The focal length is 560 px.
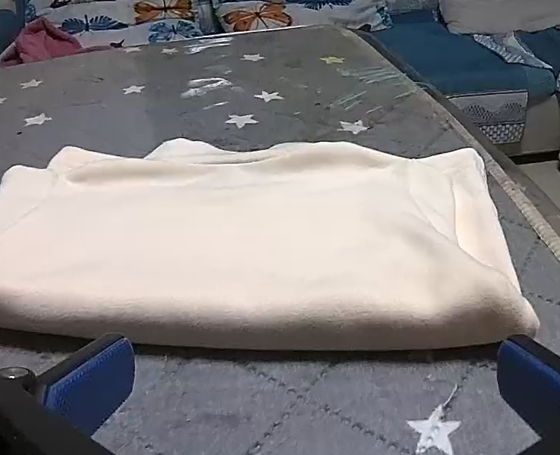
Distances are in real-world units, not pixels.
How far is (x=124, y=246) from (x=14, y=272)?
54 millimetres

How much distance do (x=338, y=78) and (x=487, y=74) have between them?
3.815ft

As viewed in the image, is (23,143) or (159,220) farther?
(23,143)

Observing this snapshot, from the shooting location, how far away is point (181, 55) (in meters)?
0.60

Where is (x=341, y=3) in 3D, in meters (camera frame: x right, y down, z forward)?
(0.206, -0.766, 1.818)

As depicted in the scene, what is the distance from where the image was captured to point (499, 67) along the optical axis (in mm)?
1527

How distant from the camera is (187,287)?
0.760 feet

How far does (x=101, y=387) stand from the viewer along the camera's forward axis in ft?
0.38

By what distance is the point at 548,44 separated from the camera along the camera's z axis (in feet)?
5.30

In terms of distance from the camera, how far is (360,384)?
8.49 inches

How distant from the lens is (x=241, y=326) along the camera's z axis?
0.728 ft

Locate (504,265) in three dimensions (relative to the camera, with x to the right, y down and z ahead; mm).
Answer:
(105, 18, 250)

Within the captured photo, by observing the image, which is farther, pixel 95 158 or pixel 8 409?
pixel 95 158

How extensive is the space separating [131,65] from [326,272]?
1.436 feet

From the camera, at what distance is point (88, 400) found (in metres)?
0.11

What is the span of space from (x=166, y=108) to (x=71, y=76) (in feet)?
0.59

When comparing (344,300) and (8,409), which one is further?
(344,300)
